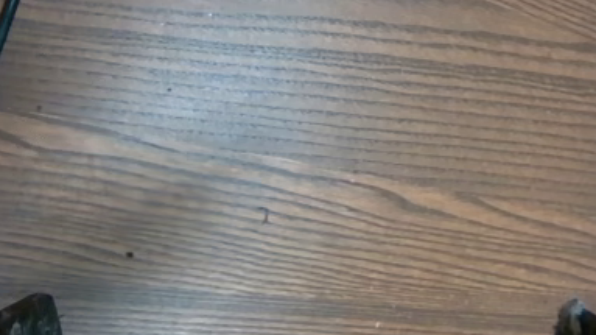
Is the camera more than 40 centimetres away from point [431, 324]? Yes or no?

no

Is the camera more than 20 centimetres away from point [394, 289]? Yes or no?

yes

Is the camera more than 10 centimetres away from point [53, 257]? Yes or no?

yes

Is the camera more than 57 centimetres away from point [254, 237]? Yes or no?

no

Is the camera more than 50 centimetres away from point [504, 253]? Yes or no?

no

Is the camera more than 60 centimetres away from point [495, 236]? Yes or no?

no

